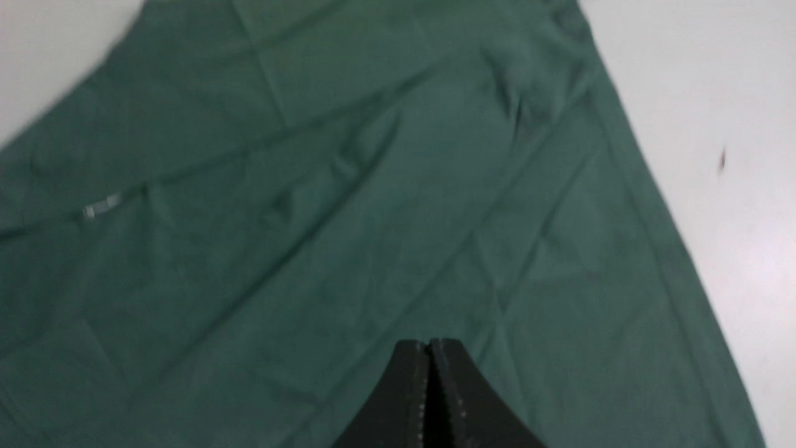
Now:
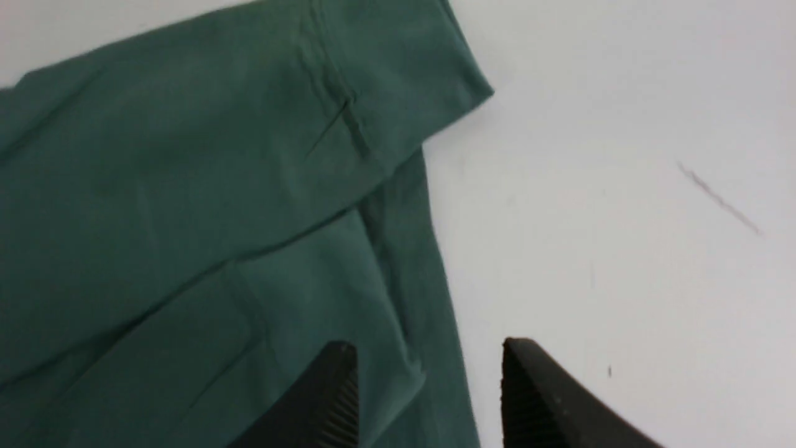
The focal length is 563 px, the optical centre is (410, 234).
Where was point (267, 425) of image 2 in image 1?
on the gripper
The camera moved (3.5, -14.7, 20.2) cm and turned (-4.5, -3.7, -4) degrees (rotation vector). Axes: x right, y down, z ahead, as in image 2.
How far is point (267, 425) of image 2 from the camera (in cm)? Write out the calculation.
In image 1: it moves with the camera, so can't triangulate
Depth ≈ 8.3 cm
